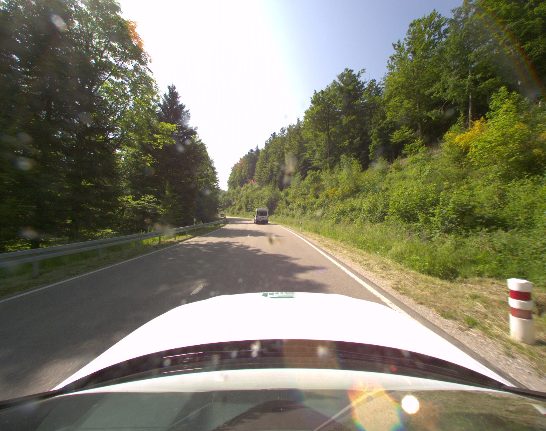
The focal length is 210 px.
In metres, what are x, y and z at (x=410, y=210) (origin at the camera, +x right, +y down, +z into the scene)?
(6.62, -0.23, 9.79)

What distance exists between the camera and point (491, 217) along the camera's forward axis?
22.3ft

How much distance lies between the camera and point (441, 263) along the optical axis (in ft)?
19.6

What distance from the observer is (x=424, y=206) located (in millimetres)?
9451

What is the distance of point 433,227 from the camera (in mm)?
8033

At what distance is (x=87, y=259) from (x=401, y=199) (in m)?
14.2

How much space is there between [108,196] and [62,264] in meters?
6.30

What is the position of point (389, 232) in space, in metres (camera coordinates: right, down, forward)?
(5.23, 0.76, 9.15)

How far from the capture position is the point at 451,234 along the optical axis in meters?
6.56

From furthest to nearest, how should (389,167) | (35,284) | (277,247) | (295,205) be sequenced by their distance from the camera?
(295,205) > (389,167) > (277,247) > (35,284)

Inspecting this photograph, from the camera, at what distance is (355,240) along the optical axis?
10267 mm

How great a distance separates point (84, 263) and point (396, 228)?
12.0 metres

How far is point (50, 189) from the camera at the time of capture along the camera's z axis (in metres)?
10.8

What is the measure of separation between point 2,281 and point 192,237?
30.6 ft

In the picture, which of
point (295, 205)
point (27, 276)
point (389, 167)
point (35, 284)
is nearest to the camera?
point (35, 284)

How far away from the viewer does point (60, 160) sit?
489 inches

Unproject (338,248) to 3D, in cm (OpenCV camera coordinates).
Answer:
(283, 140, 886)

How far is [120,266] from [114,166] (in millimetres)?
8833

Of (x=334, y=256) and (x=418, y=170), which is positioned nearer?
(x=334, y=256)

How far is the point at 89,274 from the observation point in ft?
19.4

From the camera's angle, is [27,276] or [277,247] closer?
[27,276]

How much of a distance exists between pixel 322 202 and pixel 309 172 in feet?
44.4

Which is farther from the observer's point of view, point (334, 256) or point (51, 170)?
point (51, 170)
